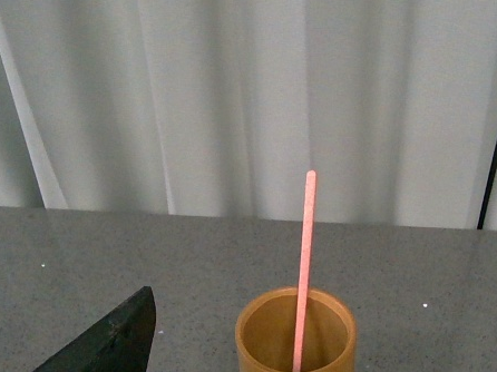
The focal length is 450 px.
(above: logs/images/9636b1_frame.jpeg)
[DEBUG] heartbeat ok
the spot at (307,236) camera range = 0.31m
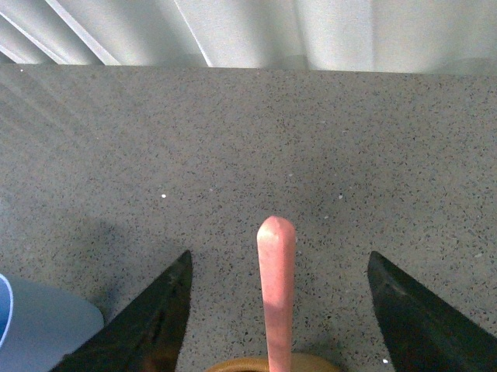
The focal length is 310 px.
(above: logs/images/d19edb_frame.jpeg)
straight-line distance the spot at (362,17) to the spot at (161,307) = 0.30m
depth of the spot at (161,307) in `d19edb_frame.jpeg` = 0.07m
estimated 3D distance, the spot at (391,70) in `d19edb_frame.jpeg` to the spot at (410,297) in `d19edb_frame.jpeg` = 0.32m
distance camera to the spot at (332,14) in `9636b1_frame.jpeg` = 0.50m
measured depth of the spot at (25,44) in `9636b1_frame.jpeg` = 0.59m
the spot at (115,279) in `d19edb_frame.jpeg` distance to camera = 0.31m
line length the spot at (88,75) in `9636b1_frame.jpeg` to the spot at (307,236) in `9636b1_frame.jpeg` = 0.45m
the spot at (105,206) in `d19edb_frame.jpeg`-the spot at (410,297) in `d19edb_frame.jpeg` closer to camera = the spot at (410,297) in `d19edb_frame.jpeg`
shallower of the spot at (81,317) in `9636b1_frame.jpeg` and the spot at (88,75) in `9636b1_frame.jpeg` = the spot at (81,317) in `9636b1_frame.jpeg`
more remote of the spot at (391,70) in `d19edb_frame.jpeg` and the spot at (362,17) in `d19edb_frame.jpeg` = the spot at (391,70) in `d19edb_frame.jpeg`
